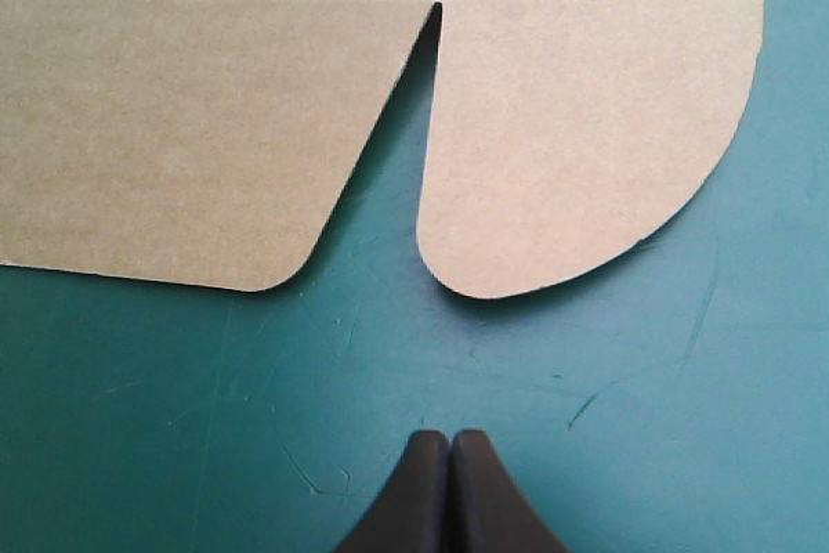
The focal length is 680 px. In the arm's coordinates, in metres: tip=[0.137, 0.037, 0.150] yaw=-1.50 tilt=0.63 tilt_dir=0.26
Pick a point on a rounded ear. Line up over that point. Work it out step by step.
Rounded ear: pixel (585, 116)
Spot straight below the gripper: (477, 478)
Offset right in the picture ≈ 0.033 m
Offset up in the picture ≈ 0.107 m
Picture right, in the arm's axes = (cos(yaw), sin(yaw)) = (cos(-1.50), sin(-1.50)) = (0.071, -0.997)
Picture up, in the arm's axes = (-sin(yaw), cos(yaw)) = (0.997, 0.071)
Move = offset right × picture right + offset up × picture up = 0.033 × (0.071, -0.997) + 0.107 × (0.997, 0.071) = (0.109, -0.025) m
Goal = tip + move = (0.137, 0.037) + (0.109, -0.025) = (0.246, 0.012) m
Distance to move = √(0.109² + (-0.025)²) = 0.112 m
Lined up to begin with (within 0.02 m)? 0.112 ≥ 0.02, so no
